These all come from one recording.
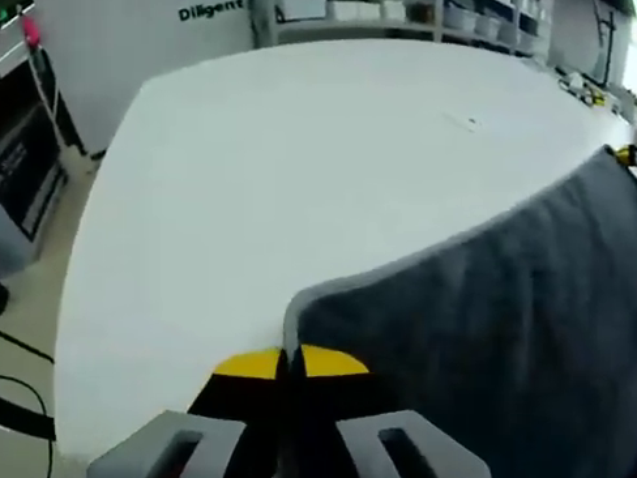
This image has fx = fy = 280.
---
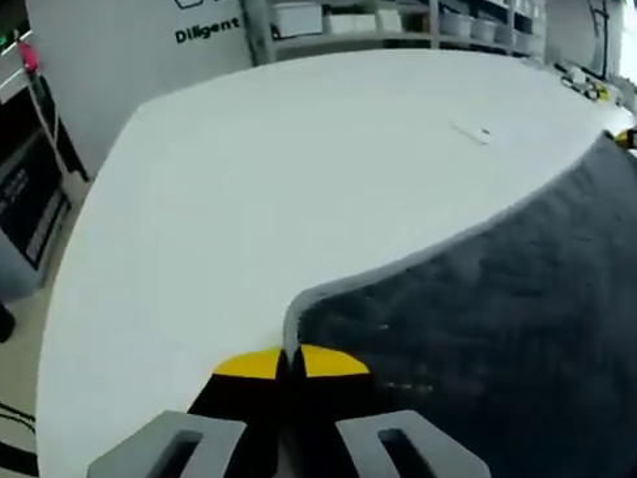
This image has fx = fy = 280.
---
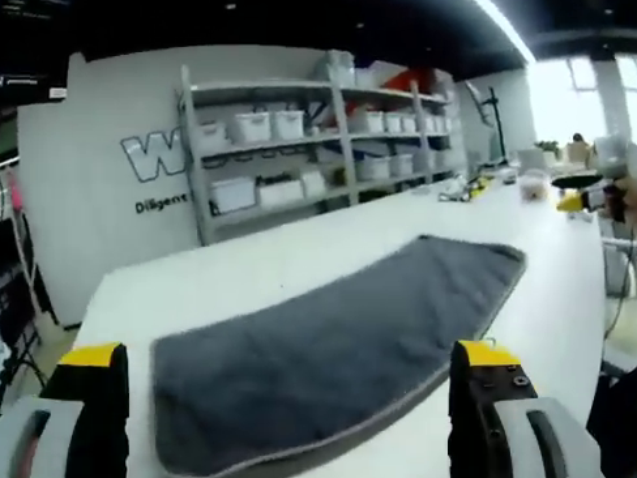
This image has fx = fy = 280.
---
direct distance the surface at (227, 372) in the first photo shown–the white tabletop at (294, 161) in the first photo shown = 0.206 meters
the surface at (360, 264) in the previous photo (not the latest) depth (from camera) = 0.167 meters
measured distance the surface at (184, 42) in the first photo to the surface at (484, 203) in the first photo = 2.843 meters
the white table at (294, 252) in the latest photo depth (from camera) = 0.841 meters
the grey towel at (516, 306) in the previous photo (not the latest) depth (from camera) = 0.129 meters
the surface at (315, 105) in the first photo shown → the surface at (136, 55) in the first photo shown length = 2.689 meters
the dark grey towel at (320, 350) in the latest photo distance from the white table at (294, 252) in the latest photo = 0.498 meters
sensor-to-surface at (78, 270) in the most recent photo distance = 2.178 meters
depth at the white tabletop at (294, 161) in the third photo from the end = 0.251 meters
